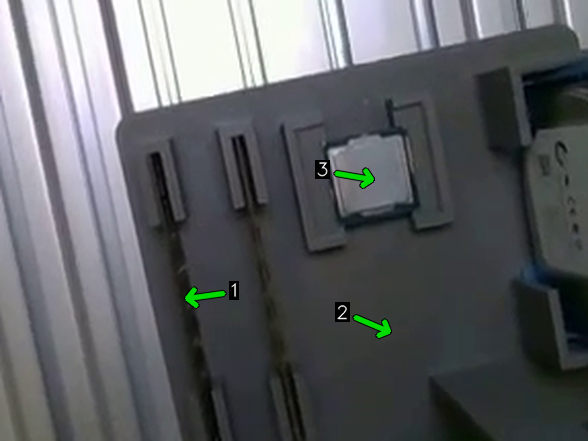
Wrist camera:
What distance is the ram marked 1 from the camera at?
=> about 36.1 centimetres
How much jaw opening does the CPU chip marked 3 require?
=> about 3.4 centimetres
